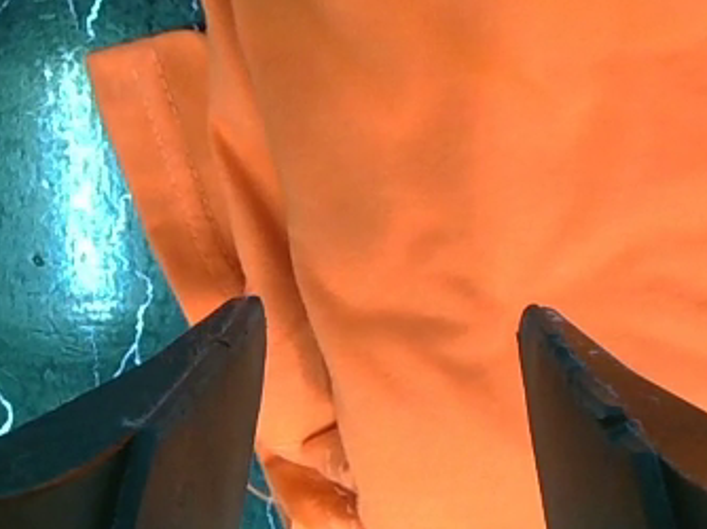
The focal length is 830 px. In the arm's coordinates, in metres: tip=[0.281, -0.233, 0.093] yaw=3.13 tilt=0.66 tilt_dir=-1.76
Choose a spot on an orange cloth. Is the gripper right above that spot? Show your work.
Orange cloth: at (665, 73)
Spot straight below the gripper: (372, 275)
Offset right in the picture ≈ 0.063 m
Offset up in the picture ≈ 0.046 m
Picture right, in the arm's axes = (cos(yaw), sin(yaw)) = (cos(3.13), sin(3.13)) = (-1.000, 0.012)
Picture up, in the arm's axes = (-sin(yaw), cos(yaw)) = (-0.012, -1.000)
Move = offset right × picture right + offset up × picture up = 0.063 × (-1.000, 0.012) + 0.046 × (-0.012, -1.000) = (-0.064, -0.045) m
New position = tip + move = (0.281, -0.233) + (-0.064, -0.045) = (0.217, -0.278) m
Distance to move = √((-0.064)² + (-0.045)²) = 0.078 m
Lined up (within 0.02 m)? 0.078 ≥ 0.02, so no
